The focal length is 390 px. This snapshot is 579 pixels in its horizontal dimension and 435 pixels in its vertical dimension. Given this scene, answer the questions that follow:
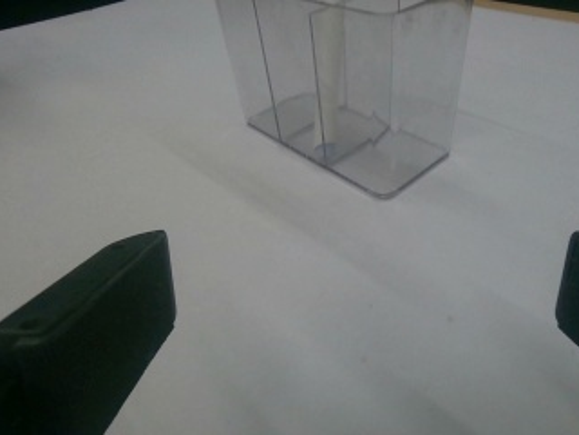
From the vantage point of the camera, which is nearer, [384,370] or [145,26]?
[384,370]

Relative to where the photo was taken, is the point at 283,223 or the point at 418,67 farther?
the point at 283,223

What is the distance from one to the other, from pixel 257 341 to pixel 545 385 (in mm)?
97

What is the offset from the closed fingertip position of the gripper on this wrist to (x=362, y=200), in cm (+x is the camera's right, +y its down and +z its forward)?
(1.9, -1.7, 8.4)

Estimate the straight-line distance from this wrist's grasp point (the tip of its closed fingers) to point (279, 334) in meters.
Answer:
0.05

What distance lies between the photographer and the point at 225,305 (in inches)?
6.29

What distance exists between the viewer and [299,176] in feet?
0.71

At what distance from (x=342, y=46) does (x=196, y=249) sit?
0.11 m

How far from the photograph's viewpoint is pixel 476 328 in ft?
0.44

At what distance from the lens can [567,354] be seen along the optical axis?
12.3cm

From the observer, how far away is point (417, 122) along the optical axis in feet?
0.58

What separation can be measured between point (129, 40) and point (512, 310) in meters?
0.46

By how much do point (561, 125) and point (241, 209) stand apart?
192mm

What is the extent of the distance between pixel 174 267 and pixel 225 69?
0.23m

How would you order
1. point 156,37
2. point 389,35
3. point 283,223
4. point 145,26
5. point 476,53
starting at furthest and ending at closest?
point 145,26, point 156,37, point 476,53, point 283,223, point 389,35

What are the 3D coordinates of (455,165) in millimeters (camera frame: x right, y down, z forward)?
(89, -28, 205)

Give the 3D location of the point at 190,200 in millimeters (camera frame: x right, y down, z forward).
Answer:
(-52, -9, 214)

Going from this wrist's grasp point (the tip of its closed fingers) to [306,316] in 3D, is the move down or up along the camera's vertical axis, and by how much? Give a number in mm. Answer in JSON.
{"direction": "down", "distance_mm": 29}

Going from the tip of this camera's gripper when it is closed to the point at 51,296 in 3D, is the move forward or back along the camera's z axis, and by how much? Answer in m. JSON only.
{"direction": "back", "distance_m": 0.049}

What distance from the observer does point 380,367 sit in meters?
0.13

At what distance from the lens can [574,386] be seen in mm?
116

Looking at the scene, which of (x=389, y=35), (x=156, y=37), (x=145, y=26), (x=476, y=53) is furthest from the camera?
(x=145, y=26)

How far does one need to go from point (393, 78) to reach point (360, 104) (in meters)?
0.02

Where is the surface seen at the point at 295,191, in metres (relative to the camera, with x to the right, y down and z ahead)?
(0.004, -0.014, 0.208)

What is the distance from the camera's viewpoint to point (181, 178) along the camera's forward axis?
0.23 m

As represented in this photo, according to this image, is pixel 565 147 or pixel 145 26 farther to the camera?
pixel 145 26

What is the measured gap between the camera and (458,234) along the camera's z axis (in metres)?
0.17
